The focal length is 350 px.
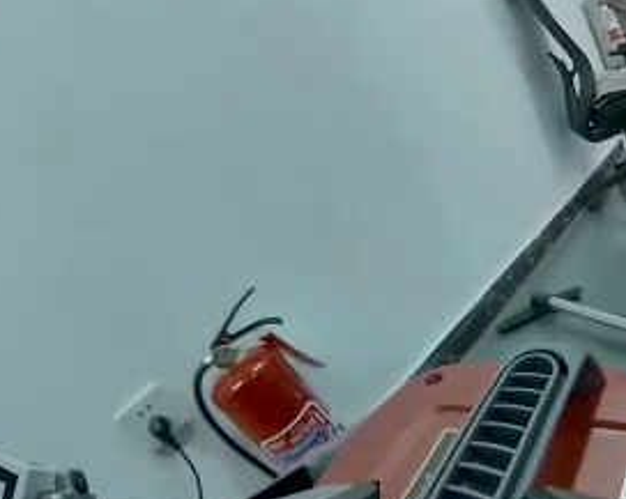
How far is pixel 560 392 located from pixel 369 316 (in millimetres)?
659

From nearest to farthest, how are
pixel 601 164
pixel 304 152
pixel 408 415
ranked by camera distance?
pixel 408 415, pixel 304 152, pixel 601 164

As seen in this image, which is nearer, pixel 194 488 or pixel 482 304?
pixel 194 488

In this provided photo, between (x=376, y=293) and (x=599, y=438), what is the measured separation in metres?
0.675

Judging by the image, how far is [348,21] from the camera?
32.00 inches

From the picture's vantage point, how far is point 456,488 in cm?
8.4

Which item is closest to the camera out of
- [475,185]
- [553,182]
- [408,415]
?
[408,415]

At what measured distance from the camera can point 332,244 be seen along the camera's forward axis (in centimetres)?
73.2

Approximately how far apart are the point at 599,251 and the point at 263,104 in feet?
3.498

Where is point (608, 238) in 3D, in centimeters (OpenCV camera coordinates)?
(100.0, -8.4, 92.2)

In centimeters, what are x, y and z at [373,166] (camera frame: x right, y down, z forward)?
(13.1, -19.1, 79.8)

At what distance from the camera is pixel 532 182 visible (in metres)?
1.086

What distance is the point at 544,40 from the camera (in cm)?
126.3

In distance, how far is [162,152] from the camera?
0.623 meters

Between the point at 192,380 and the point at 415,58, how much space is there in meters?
0.920

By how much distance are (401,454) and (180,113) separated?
66.3cm

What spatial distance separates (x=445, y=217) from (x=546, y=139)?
2.389 ft

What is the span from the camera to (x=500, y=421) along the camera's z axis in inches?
3.82

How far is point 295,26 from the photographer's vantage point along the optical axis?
75.2 centimetres

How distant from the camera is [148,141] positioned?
0.615m

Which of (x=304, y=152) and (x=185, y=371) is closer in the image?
(x=185, y=371)

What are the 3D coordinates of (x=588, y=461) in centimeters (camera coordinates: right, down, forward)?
(9.4, 7.6, 8.3)

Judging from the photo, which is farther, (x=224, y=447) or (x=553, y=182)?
(x=553, y=182)
